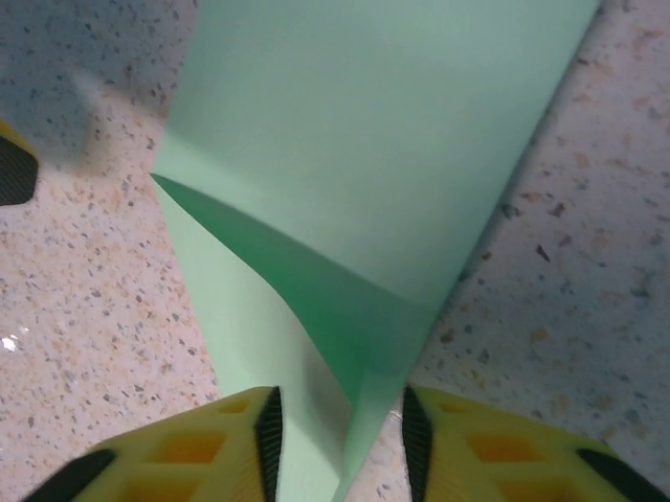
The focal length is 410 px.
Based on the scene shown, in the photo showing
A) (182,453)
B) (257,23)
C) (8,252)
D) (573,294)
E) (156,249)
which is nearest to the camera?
(182,453)

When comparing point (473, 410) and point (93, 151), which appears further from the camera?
point (93, 151)

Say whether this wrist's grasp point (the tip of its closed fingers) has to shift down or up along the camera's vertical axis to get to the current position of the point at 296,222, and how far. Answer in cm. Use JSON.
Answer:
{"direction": "up", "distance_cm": 4.4}

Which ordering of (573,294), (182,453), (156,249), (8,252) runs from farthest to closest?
(8,252) > (156,249) > (573,294) > (182,453)

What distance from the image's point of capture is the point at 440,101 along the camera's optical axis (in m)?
0.098

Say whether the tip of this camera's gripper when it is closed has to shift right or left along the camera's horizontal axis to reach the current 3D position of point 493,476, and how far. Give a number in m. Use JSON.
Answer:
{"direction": "right", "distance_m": 0.021}

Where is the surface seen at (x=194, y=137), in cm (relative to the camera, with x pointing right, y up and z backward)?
(-4.4, 3.6, -12.5)

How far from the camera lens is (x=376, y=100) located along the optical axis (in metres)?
0.104

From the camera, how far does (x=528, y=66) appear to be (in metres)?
0.091

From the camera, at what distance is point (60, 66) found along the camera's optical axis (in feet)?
0.469

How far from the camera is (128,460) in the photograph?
0.061m

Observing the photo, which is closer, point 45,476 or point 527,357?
point 527,357

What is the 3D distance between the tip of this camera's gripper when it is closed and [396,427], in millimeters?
27

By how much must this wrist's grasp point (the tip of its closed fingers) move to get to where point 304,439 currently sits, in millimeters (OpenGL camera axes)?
(-11, -21, -30)

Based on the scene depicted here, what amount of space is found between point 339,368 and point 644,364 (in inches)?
2.84

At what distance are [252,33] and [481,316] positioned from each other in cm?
9.8

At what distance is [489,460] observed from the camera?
2.77 inches

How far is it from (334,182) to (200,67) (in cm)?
5.6

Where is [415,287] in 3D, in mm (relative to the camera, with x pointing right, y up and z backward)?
(20, -8, -105)

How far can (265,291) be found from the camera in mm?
122

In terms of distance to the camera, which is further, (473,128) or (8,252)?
(8,252)

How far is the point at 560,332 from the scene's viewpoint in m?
0.094

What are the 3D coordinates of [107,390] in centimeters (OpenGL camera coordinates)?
(-8.6, -5.1, -15.2)

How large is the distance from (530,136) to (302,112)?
0.058m

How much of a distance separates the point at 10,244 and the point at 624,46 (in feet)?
0.690

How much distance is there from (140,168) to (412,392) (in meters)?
0.110

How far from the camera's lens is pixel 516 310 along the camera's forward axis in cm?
9.7
